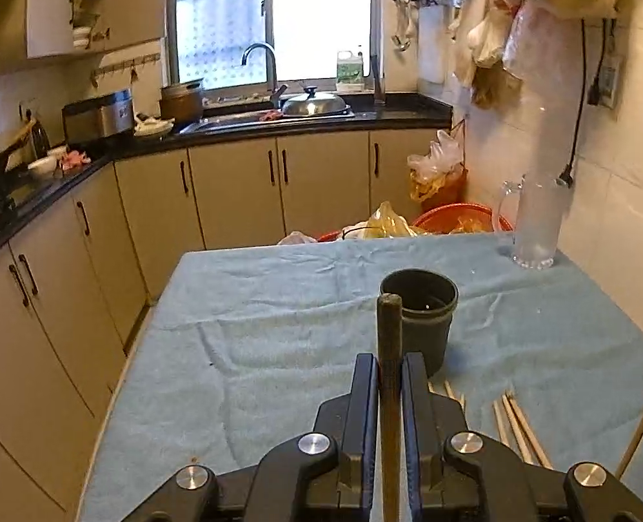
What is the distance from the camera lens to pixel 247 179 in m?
1.594

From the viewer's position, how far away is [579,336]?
44.9cm

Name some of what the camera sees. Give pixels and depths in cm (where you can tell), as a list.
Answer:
- dark round holder cup [422,327]: 38.6 cm
- dark chopstick [390,452]

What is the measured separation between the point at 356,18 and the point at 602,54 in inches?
64.09

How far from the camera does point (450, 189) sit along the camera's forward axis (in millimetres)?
1408

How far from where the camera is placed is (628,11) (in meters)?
0.456

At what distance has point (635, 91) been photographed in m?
0.500

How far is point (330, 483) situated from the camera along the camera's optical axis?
6.7 centimetres

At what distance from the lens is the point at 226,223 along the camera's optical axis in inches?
66.37

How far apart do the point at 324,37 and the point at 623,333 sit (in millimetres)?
2020

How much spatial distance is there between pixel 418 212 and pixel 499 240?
3.272ft

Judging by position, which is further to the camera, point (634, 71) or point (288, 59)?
point (288, 59)

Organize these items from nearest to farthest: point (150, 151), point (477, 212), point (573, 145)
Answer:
point (573, 145)
point (477, 212)
point (150, 151)

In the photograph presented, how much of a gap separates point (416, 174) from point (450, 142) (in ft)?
0.629

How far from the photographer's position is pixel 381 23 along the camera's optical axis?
1780mm

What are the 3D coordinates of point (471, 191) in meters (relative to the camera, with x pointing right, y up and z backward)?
(0.551, 0.264, -1.386)

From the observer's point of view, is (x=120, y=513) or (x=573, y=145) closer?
(x=120, y=513)

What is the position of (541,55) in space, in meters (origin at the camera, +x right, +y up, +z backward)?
(0.451, 0.449, -0.668)
